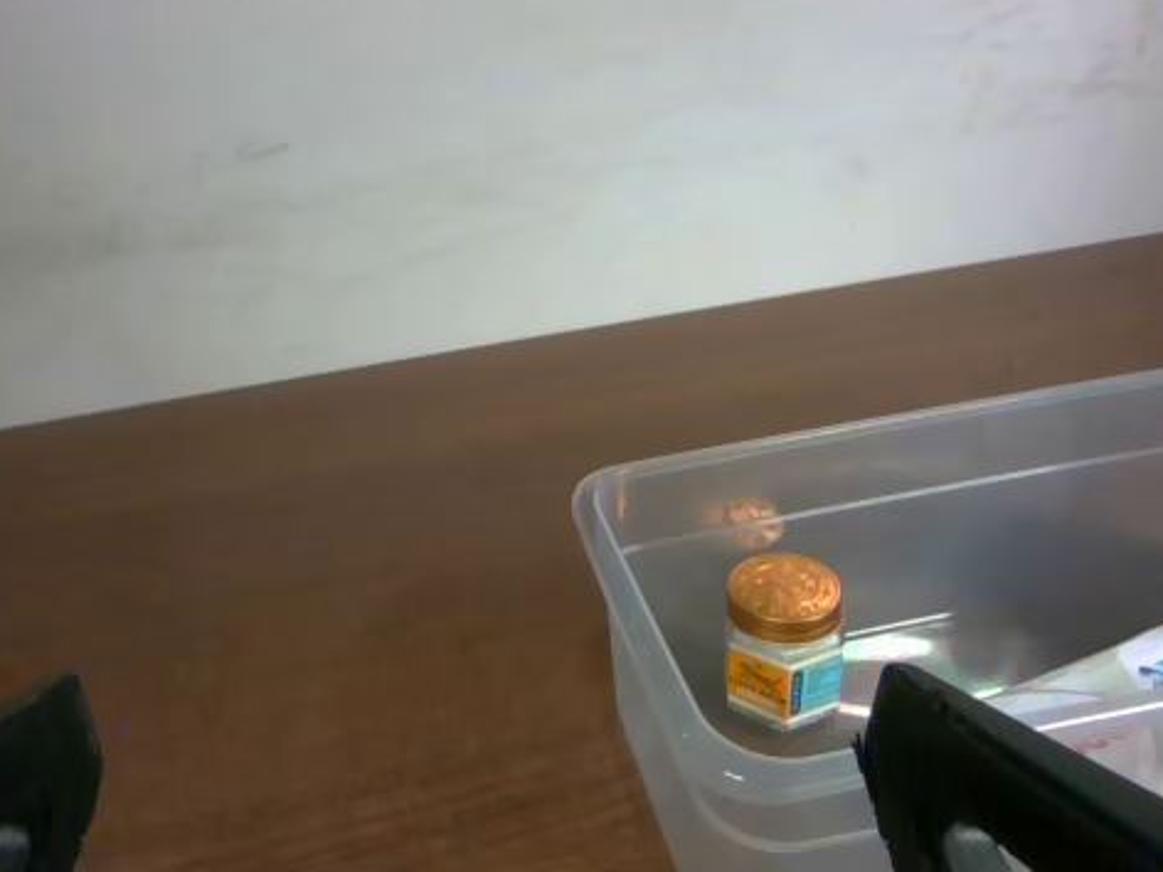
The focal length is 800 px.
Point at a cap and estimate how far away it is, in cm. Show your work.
Location: (784, 587)
Opposite edges: (728, 597), (841, 597)
Size in pixels = 841 − 728 = 113 px
Real size ≈ 3.8 cm
Distance from the camera = focal length × real size / size in pixels = 800 × 3.8 / 113 = 26.9 cm
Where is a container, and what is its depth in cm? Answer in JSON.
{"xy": [1013, 518], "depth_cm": 31.6}
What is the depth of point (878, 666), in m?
0.319
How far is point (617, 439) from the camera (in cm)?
49.2
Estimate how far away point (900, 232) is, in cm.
66.1
